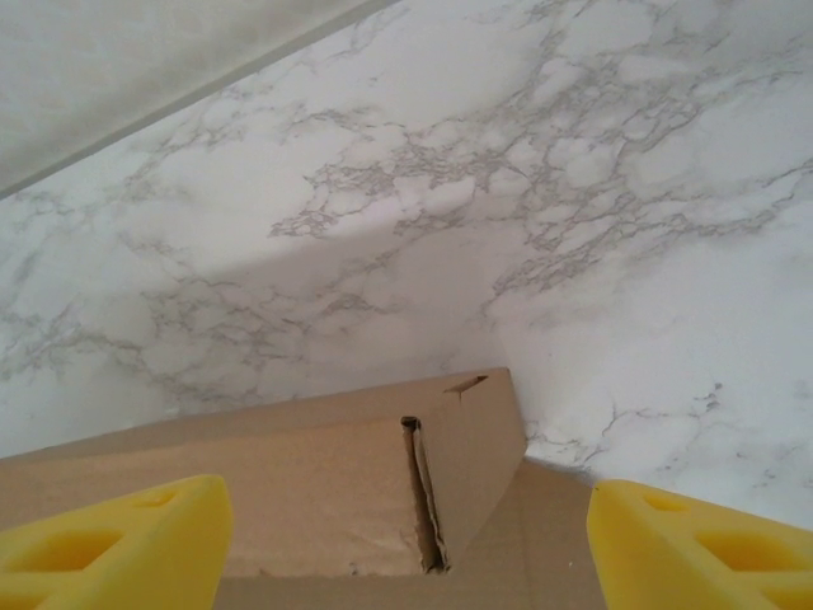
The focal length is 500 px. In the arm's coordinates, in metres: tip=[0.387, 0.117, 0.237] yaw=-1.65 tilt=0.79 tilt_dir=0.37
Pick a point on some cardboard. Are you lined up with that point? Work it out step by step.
Cardboard: at (379, 479)
Where the gripper would land if lowered straight down: (568, 463)
Gap right in the image ≈ -0.036 m
Gap up in the image ≈ -0.001 m
Image right, in the arm's axes = (cos(yaw), sin(yaw)) = (cos(-1.65), sin(-1.65)) = (-0.079, -0.997)
Image up, in the arm's axes = (-sin(yaw), cos(yaw)) = (0.997, -0.079)
Move = gap right · image right + gap up · image up = -0.036 · (-0.079, -0.997) + (-0.001) · (0.997, -0.079) = (0.002, 0.036) m
Target = tip + move = (0.387, 0.117) + (0.002, 0.036) = (0.389, 0.153) m
Length of the move = √(0.002² + 0.036²) = 0.036 m
Lined up (within 0.02 m)? 0.036 ≥ 0.02, so no
